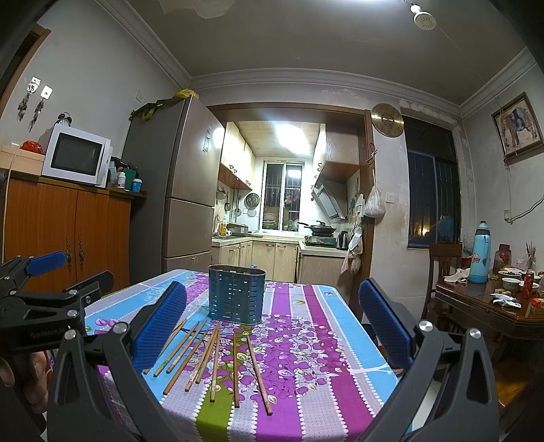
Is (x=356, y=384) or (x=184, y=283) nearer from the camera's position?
(x=356, y=384)

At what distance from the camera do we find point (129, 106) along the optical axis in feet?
3.79

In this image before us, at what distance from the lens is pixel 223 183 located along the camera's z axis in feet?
11.05

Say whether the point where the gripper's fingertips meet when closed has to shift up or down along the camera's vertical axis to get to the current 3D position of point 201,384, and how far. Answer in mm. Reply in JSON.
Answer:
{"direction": "down", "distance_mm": 219}

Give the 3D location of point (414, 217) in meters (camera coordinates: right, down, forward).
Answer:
(1.300, -0.071, 1.600)

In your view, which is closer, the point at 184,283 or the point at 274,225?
the point at 184,283

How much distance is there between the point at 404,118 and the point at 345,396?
2.36m

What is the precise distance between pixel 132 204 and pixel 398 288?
219.7cm

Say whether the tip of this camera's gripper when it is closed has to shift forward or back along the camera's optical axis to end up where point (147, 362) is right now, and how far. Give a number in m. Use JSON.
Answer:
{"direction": "back", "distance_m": 0.068}

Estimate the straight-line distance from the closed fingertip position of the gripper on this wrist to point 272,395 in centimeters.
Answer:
25.7

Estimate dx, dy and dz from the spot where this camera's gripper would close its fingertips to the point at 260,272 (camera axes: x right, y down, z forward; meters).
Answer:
(-0.034, 0.090, 0.420)

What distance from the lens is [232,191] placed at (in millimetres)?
3812

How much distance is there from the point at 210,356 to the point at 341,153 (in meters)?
2.01

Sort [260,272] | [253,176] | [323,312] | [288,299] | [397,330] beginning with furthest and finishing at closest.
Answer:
[253,176]
[288,299]
[323,312]
[260,272]
[397,330]

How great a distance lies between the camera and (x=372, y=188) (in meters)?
1.58

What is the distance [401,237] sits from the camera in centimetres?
155.8

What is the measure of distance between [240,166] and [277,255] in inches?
60.04

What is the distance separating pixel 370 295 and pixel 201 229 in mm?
1457

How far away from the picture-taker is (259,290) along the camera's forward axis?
506 millimetres

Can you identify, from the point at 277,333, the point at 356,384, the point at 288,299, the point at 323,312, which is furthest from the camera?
the point at 288,299

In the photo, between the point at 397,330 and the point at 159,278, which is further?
the point at 159,278

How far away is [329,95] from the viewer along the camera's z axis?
1659mm

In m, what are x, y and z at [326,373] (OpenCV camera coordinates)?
(0.099, 0.274, 0.305)

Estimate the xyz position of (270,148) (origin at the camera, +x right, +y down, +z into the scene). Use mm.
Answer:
(-44, -1328, 3455)

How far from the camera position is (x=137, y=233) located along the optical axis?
1.13 metres

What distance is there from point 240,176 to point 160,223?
206.8 cm

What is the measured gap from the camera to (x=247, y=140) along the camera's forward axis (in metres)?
3.15
